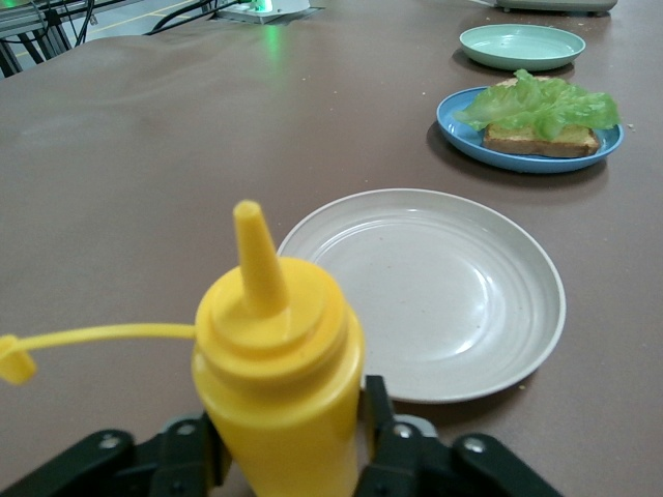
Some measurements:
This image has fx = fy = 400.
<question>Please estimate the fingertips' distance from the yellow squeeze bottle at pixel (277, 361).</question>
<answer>About 3.1 inches.</answer>
